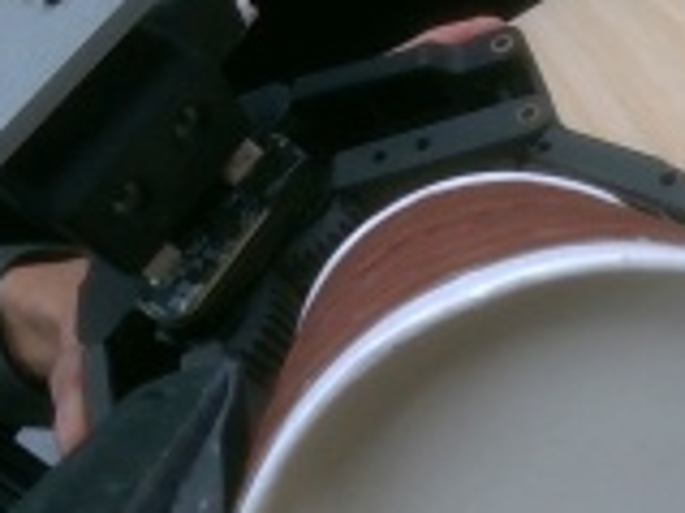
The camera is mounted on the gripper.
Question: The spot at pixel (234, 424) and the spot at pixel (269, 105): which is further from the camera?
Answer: the spot at pixel (269, 105)

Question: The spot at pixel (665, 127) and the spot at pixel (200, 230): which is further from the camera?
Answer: the spot at pixel (665, 127)

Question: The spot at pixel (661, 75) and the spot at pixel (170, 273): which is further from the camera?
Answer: the spot at pixel (661, 75)

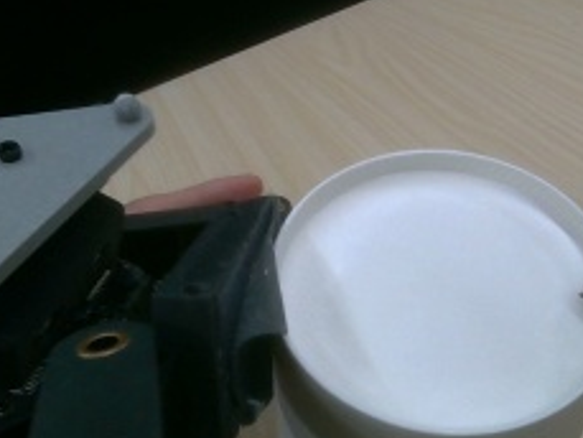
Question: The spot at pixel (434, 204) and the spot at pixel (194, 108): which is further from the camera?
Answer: the spot at pixel (194, 108)

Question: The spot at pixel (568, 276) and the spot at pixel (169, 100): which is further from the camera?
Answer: the spot at pixel (169, 100)

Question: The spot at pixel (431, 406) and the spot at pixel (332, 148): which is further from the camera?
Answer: the spot at pixel (332, 148)

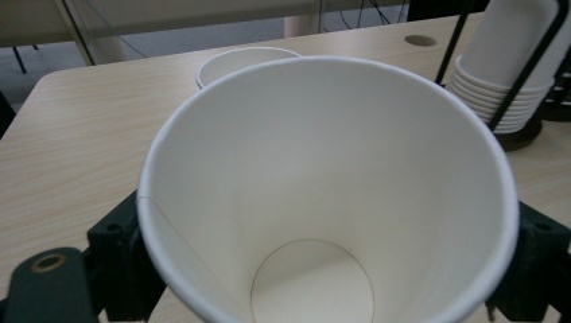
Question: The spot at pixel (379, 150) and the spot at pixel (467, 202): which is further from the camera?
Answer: the spot at pixel (379, 150)

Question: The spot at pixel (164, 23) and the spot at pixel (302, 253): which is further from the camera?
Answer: the spot at pixel (164, 23)

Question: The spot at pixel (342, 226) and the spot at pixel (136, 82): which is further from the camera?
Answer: the spot at pixel (136, 82)

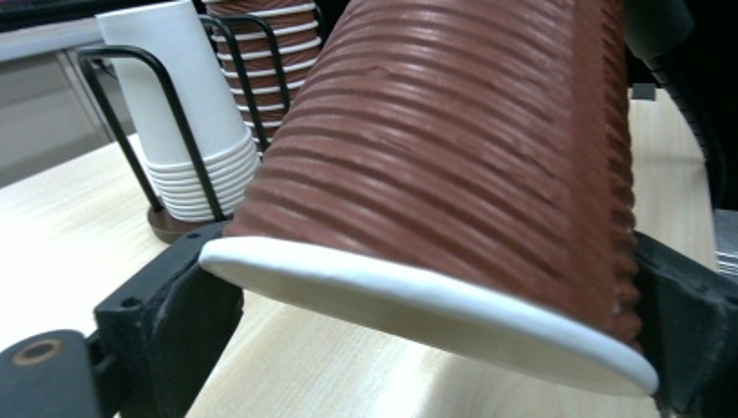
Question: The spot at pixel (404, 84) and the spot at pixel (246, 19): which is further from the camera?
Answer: the spot at pixel (246, 19)

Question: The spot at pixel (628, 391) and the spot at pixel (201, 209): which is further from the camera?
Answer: the spot at pixel (201, 209)

